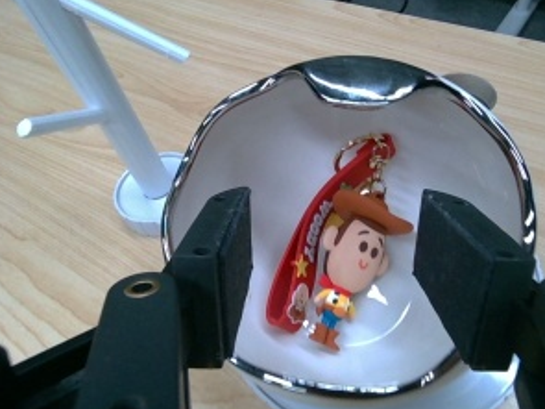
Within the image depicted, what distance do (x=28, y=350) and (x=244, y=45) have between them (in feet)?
0.935

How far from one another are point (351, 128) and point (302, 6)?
0.253 meters

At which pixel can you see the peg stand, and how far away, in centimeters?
(109, 97), 20.1 centimeters

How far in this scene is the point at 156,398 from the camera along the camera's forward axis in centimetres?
4.9

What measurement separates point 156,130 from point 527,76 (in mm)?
286

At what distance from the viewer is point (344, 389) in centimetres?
12.3

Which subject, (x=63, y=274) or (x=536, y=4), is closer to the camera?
(x=63, y=274)

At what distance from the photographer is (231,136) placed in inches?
6.78

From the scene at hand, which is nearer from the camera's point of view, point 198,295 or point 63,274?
point 198,295

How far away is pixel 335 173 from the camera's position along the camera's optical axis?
20.0cm

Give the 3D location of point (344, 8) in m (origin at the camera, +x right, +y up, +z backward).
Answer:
(0.069, 0.185, -0.376)

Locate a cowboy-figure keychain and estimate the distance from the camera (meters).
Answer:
(353, 254), 0.178 meters

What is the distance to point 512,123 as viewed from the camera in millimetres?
265

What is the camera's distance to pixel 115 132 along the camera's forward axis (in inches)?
8.51

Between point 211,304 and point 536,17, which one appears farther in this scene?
point 536,17

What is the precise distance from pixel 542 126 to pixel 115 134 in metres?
0.269

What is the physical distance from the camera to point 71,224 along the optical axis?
10.96 inches

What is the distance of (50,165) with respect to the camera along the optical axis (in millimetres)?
315

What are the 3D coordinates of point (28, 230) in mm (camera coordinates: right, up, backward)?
(-164, -18, -282)
